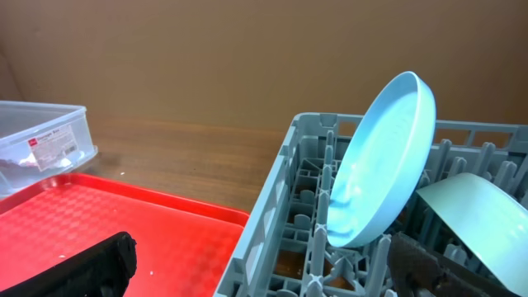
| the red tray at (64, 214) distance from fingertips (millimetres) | 426 |
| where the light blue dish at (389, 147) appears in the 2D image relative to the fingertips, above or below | above |
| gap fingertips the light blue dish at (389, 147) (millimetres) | 245 |
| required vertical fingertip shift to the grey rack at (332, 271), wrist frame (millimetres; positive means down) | +157 |
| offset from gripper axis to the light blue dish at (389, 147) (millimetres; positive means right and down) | [+139, +49] |
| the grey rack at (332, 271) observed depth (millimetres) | 272 |
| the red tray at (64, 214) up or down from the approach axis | down |
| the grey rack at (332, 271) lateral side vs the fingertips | right |
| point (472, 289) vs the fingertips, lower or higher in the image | lower |
